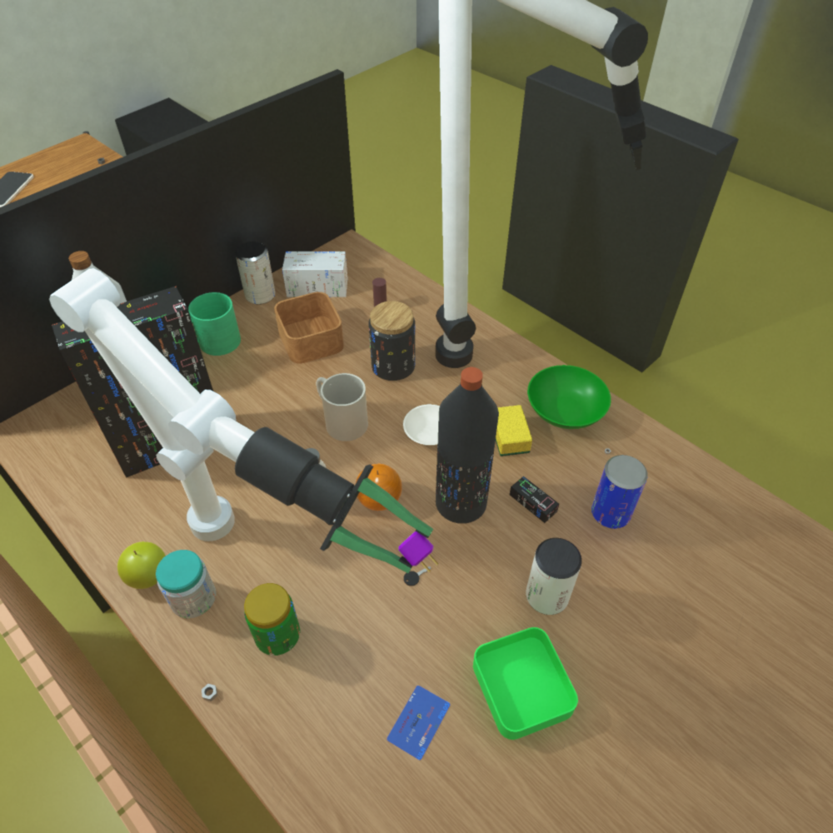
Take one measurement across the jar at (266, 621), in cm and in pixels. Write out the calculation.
Real size ≈ 6.6 cm
Endpoints: (249, 628), (294, 610)
Size in the image = √((294 - 249)² + (628 - 610)²) = 48 px
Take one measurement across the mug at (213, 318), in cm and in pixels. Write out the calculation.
Real size ≈ 12.7 cm
Endpoints: (207, 293), (222, 354)
Size in the image = √((222 - 207)² + (354 - 293)²) = 63 px
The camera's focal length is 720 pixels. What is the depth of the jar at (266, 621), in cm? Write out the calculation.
Depth = focal length × real size / size in the image = 720 × 6.6 / 48 = 99.0 cm
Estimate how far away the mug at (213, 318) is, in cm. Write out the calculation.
Depth = focal length × real size / size in the image = 720 × 12.7 / 63 = 145.1 cm
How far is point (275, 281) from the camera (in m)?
1.61
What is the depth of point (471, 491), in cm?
113.0
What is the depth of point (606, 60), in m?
1.04
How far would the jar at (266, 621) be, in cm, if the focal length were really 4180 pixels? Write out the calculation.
Depth = focal length × real size / size in the image = 4180 × 6.6 / 48 = 574.8 cm
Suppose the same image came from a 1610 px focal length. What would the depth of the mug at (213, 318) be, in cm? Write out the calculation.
Depth = focal length × real size / size in the image = 1610 × 12.7 / 63 = 324.6 cm
